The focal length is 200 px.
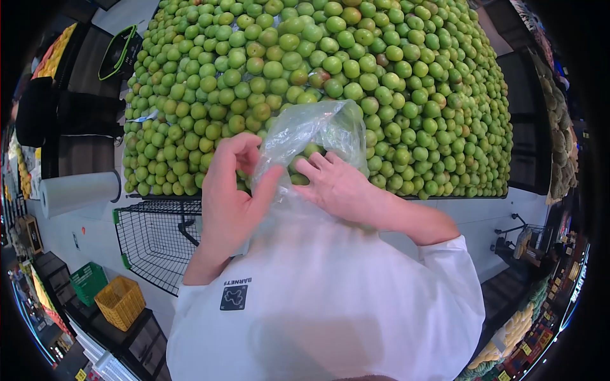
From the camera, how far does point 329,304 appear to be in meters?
0.171

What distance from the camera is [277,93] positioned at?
0.354 metres

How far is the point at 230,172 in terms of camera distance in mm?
178

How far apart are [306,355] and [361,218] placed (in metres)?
0.198

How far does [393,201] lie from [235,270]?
0.791ft

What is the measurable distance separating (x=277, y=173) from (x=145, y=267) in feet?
3.701

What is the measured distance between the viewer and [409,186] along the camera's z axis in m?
0.439

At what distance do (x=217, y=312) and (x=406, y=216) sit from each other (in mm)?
287

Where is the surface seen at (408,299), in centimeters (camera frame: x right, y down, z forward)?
(12.2, 11.4, 16.5)

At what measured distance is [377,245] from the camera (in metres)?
0.248

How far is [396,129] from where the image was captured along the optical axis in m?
0.363

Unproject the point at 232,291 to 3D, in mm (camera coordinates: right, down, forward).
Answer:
(-77, 116, 205)

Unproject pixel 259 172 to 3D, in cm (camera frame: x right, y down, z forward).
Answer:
(-4.1, -2.4, 20.7)

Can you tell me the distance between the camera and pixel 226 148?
0.173 meters

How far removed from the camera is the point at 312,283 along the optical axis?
0.196 m

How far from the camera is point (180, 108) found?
354 millimetres

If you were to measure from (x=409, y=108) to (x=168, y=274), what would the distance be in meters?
1.234

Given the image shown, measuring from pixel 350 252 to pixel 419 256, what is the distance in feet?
0.573
